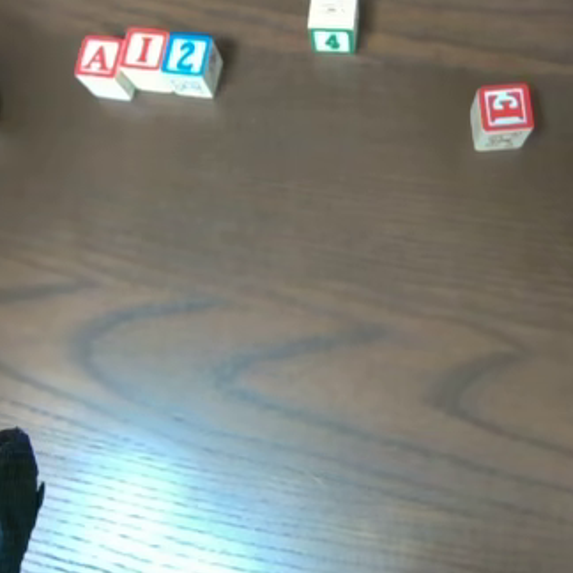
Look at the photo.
Turning the image 90 degrees counterclockwise, in which half would the red-faced cube near <96, 64> land, top or bottom?

bottom

If the blue-marked cube near <191, 68> rolls and bumps the red-faced cube near <96, 64>, does the red-faced cube near <96, 64> get pushed left or right as the camera sees it?

left

If the camera pans left, will the blue-marked cube near <191, 68> drift toward the middle of the frame?

yes

